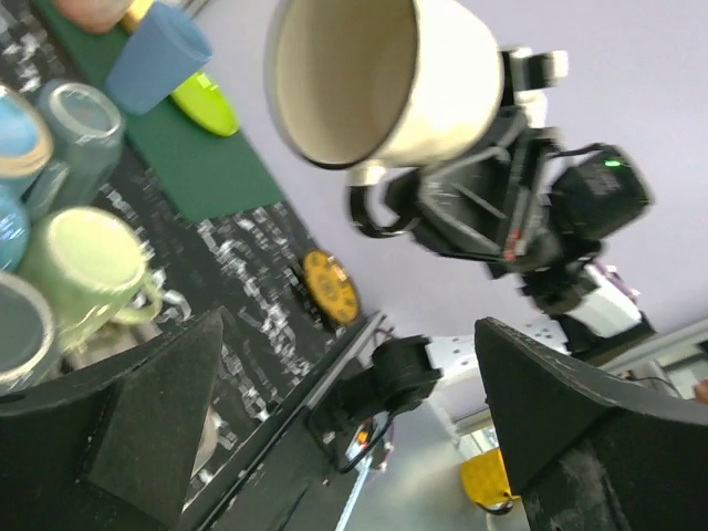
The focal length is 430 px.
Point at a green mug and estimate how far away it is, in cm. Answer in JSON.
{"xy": [84, 260], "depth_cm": 30.3}
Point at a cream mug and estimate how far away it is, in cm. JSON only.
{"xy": [379, 85], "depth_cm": 21.7}
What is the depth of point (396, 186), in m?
0.228
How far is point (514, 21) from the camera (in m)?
0.705
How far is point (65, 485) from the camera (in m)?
0.067
